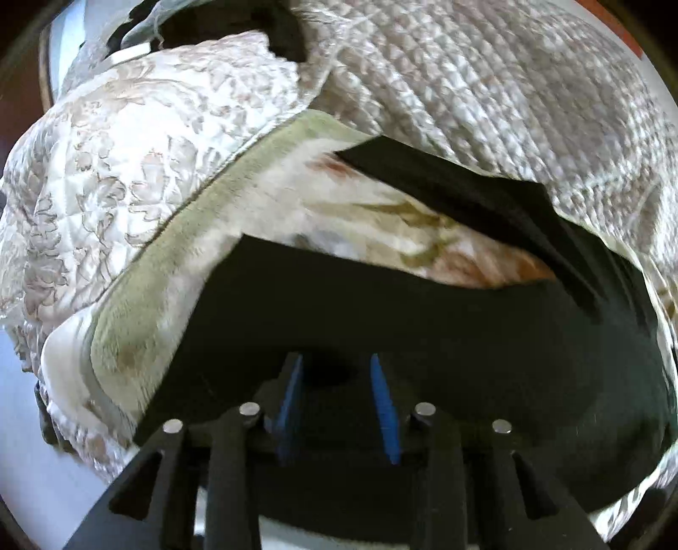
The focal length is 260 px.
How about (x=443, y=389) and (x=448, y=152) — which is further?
(x=448, y=152)

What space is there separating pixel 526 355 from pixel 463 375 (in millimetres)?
59

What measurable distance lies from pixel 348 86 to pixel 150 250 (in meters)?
0.395

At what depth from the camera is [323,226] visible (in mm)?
203

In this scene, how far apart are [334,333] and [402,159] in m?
0.267

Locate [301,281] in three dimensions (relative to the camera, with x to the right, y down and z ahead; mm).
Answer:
(-21, -6, 162)

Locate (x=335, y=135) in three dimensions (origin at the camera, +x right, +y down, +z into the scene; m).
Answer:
(0.002, -0.228, 0.335)

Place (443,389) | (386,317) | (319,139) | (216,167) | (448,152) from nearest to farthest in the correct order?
(443,389), (386,317), (216,167), (319,139), (448,152)

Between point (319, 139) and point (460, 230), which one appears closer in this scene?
point (460, 230)

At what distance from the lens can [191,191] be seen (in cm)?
20.4

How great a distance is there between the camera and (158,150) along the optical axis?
0.156 meters

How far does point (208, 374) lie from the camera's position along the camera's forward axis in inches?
4.71

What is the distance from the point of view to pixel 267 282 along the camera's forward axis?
15.8 cm

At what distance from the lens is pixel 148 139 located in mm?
144

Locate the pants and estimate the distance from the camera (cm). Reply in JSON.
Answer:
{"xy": [487, 191], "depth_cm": 26.6}

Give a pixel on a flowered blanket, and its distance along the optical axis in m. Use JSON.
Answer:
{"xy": [373, 212], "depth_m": 0.230}

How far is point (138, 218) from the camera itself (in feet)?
0.531

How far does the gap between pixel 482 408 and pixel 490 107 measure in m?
0.468

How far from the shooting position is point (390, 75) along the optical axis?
0.315 metres

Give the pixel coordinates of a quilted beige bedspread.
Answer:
[487, 76]
